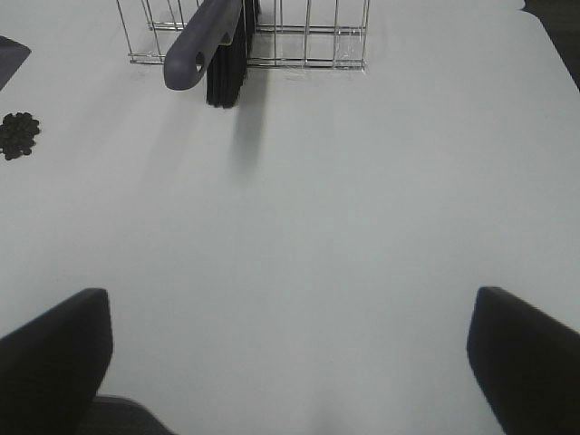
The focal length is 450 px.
Is point (419, 352) set back farther from the camera than point (149, 236)? (yes/no) No.
point (428, 34) vs the brush @ (212, 45), which is further away point (428, 34)
What's the distance between point (149, 236) and the brush @ (212, 45) (inches)? Number only. 7.0
How far is point (95, 178) located from point (419, 352) (inches)? Number only. 13.6
In this picture, how far from the camera is point (442, 34) (inches)? Number only. 24.7
Tell me the distance between the camera and point (176, 229). Answer in inches. Number only. 16.6
I want to know how far point (428, 34) is from point (50, 374). Answer in inches. Number only. 25.3
